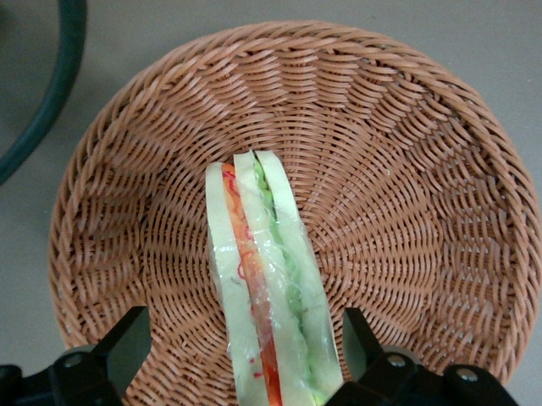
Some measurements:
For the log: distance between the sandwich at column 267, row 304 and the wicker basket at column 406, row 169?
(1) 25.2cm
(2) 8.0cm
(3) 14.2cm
3

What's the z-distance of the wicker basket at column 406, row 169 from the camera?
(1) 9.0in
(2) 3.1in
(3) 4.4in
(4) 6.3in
1

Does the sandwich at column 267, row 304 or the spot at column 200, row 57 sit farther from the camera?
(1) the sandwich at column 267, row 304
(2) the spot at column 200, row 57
2

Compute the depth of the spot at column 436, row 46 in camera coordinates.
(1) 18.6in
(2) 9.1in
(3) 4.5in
2

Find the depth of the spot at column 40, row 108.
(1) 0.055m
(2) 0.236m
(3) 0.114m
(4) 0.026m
2

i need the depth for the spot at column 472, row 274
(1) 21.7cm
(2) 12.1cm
1

